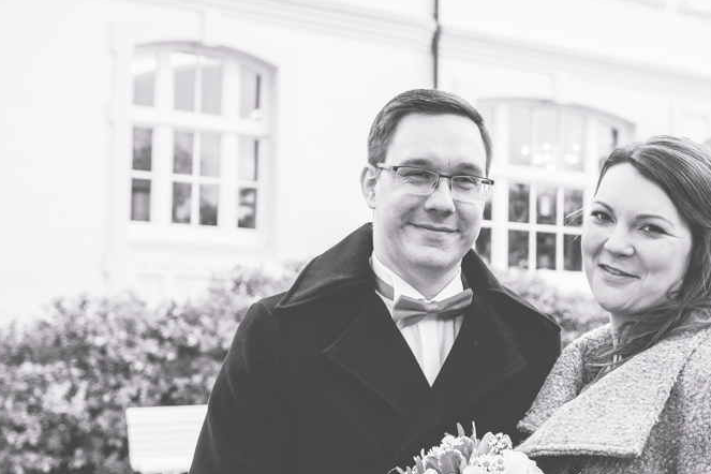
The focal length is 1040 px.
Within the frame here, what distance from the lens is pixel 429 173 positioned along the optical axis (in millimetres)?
2121

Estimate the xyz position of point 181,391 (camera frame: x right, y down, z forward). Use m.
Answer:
(-1.47, 1.32, 8.94)

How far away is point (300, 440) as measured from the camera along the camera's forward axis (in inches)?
79.9

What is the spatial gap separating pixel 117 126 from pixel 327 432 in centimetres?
958

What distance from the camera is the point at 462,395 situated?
2016 millimetres

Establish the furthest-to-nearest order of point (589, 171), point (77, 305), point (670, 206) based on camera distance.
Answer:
point (589, 171) > point (77, 305) > point (670, 206)

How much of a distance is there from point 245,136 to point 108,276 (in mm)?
2369

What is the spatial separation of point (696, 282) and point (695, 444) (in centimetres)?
37

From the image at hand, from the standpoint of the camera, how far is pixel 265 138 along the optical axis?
1231cm

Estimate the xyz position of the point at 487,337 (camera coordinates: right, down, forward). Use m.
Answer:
(0.27, 0.21, 2.13)

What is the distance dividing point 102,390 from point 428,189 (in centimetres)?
717

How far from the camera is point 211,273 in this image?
10.4 m

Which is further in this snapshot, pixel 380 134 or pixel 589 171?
pixel 589 171

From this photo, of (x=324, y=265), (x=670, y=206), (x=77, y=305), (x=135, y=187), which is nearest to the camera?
(x=670, y=206)

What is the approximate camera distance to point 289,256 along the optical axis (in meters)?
12.0

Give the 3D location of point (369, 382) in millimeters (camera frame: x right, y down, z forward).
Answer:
(27, 282, 2020)

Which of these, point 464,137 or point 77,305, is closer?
point 464,137

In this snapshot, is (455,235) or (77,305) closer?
(455,235)

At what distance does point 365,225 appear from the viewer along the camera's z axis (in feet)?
7.82

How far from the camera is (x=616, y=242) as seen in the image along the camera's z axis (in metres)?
1.89

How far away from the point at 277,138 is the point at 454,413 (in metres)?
10.3

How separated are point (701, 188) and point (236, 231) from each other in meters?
10.3

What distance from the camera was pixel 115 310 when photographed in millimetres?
9258
